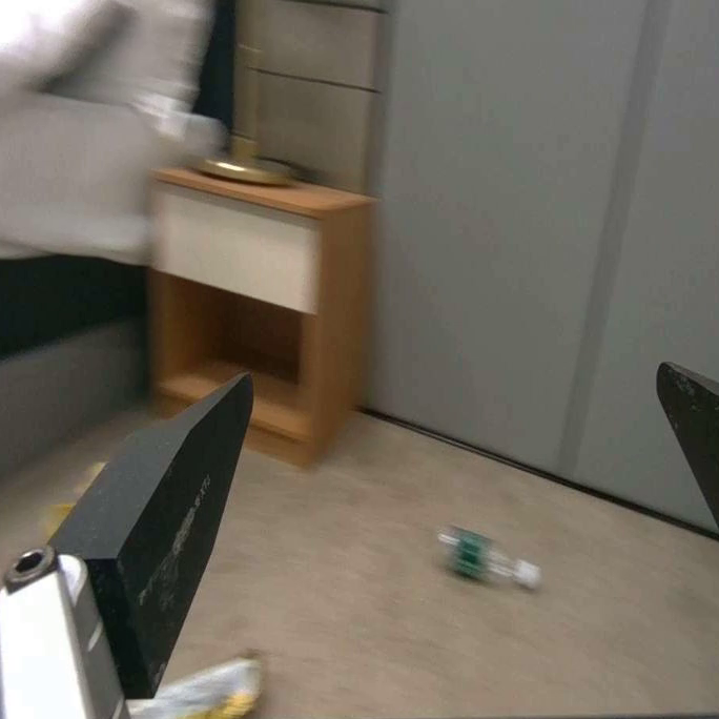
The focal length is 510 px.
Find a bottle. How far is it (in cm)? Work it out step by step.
Position in the image: (473, 558)
Opposite edges: (443, 546), (539, 574)
Span in pixels = sqrt((539 - 443)^2 + (574 - 546)^2) = 100 px
Physical span: about 17.5 cm
Distance = focal length * physical span / span in pixels = 510 * 17.5 / 100 = 89.2 cm
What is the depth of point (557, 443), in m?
1.13
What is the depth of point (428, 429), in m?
1.22
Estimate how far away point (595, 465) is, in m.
1.11
